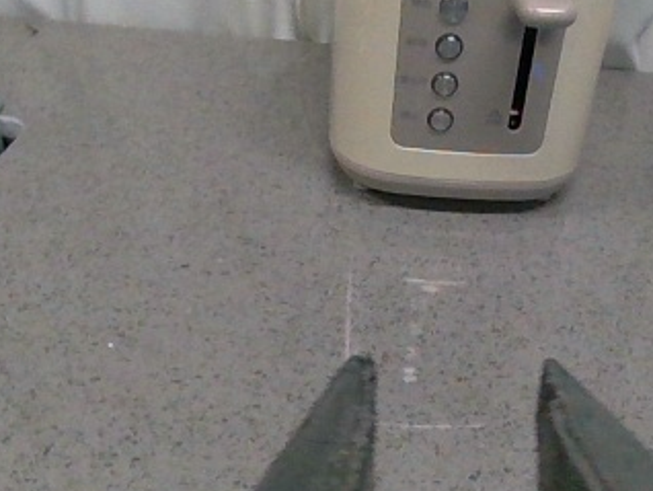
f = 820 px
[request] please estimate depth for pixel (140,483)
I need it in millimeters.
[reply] Around 322 millimeters.
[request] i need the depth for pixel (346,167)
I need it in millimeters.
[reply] Around 490 millimeters.
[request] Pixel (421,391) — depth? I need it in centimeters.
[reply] Around 36.8 centimeters.
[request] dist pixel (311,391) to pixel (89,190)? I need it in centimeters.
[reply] Around 21.8 centimeters.
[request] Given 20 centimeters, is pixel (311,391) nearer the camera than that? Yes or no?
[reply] No.
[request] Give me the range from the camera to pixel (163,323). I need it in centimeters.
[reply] Around 40.2 centimeters.
